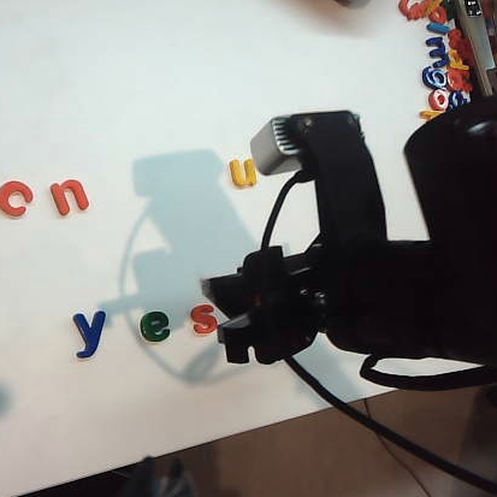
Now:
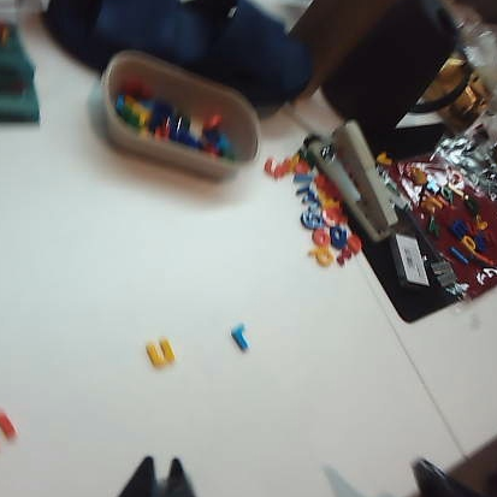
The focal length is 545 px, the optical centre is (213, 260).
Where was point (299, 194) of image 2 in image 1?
[428, 44]
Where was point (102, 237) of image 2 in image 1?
[210, 30]
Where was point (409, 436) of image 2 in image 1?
hidden
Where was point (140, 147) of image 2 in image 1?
out of view
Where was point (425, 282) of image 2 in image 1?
out of view
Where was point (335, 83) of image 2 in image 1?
out of view
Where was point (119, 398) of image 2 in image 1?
[193, 205]
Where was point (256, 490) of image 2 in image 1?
hidden
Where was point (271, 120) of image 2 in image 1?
out of view
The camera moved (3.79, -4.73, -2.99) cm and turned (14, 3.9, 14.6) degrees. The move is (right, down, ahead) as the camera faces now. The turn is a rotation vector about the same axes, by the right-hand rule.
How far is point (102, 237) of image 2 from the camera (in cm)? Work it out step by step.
In image 1: (210, 30)
Lens distortion: small
Corrected for the turn = (210, 30) rotated by (-14, -3.9, -14.6) degrees = (136, 185)
Disparity in y = 185 - 237 = -52 px
Pixels from centre = 185 - 260 = -75 px
Depth = (focal length × move down - pixels from centre × move ahead) / disparity = (545 × (-4.73) - (-75) × (-2.99)) / (-52) = (-2577.85 - 224.25) / (-52) = -2802.1 / (-52) = 53.9 cm
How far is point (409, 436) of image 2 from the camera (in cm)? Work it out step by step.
In image 1: hidden, so can't triangulate
Depth ≈ 60.5 cm
